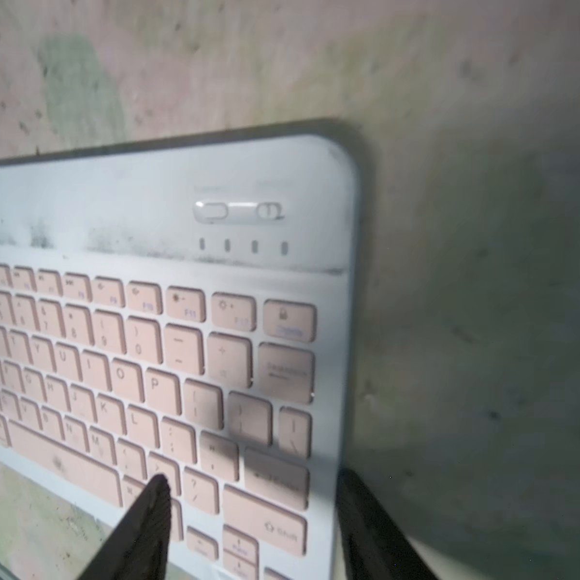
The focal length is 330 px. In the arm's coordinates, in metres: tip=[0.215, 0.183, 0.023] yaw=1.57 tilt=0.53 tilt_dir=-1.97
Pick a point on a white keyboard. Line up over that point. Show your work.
White keyboard: pixel (135, 288)
Going straight down, the gripper lands at: (257, 468)
Gap right in the picture ≈ -0.044 m
Gap up in the picture ≈ 0.049 m
Picture right, in the arm's axes = (cos(yaw), sin(yaw)) = (cos(1.57), sin(1.57)) = (0.001, 1.000)
Picture up, in the arm's axes = (-sin(yaw), cos(yaw)) = (-1.000, 0.001)
Move = gap right · picture right + gap up · picture up = -0.044 · (0.001, 1.000) + 0.049 · (-1.000, 0.001) = (-0.049, -0.044) m
Target = tip + move = (0.215, 0.183) + (-0.049, -0.044) = (0.166, 0.139) m
Distance to move = √((-0.049)² + (-0.044)²) = 0.066 m
Lined up already (within 0.02 m)? 0.066 ≥ 0.02, so no
